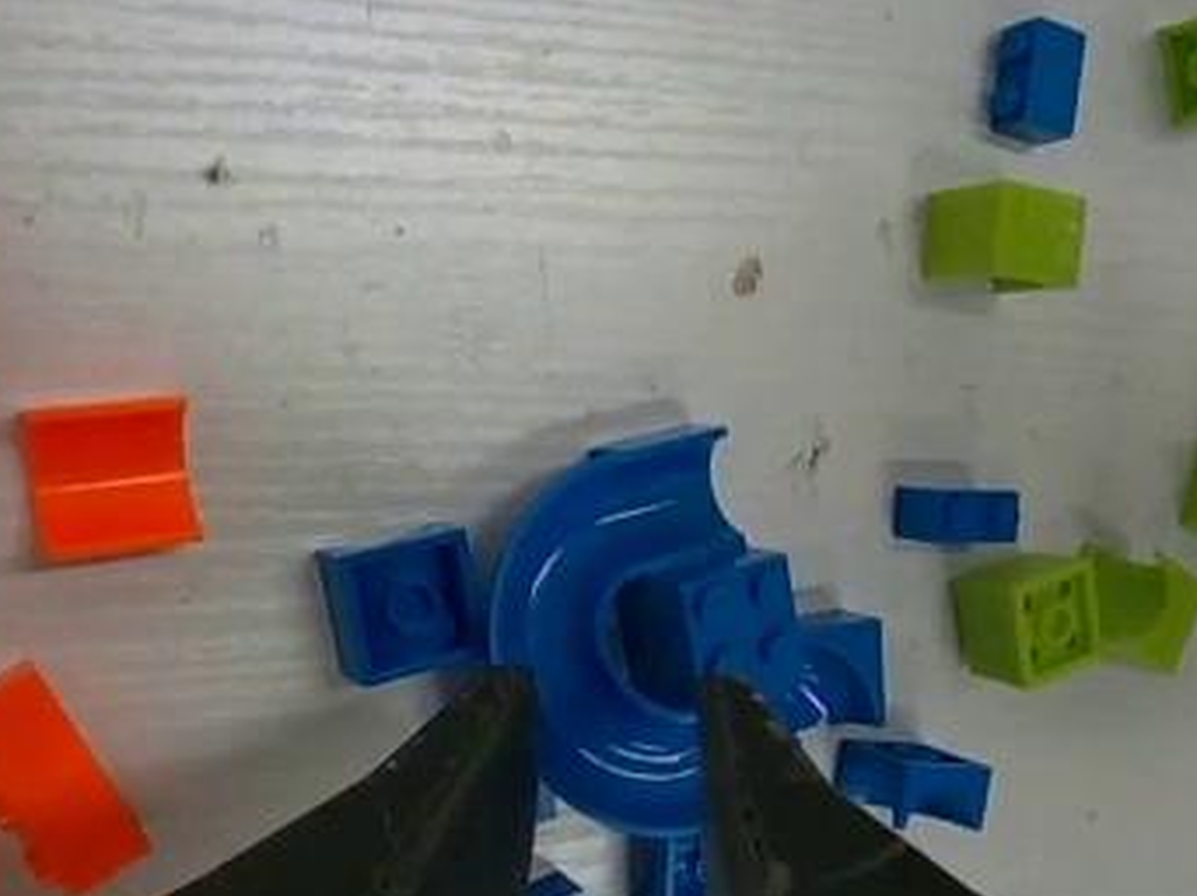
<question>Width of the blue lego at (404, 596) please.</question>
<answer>1.8 centimetres</answer>
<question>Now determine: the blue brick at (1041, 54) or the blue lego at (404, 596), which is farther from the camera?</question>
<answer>The blue brick</answer>
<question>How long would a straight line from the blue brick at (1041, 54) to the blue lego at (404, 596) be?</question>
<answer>12.2 centimetres</answer>
